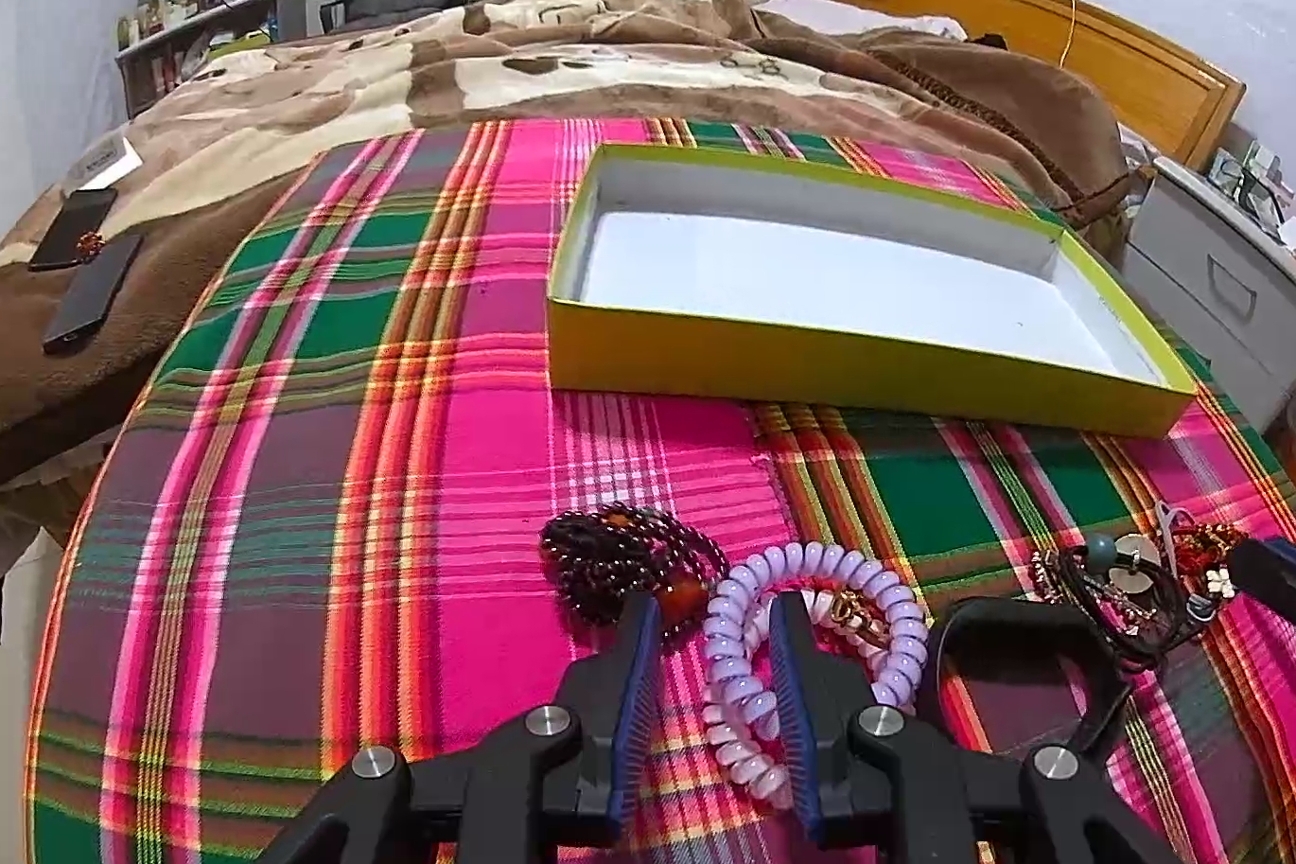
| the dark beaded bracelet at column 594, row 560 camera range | 13 centimetres |
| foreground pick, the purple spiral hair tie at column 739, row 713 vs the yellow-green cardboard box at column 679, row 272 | The purple spiral hair tie |
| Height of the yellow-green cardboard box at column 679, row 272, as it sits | 3 centimetres |
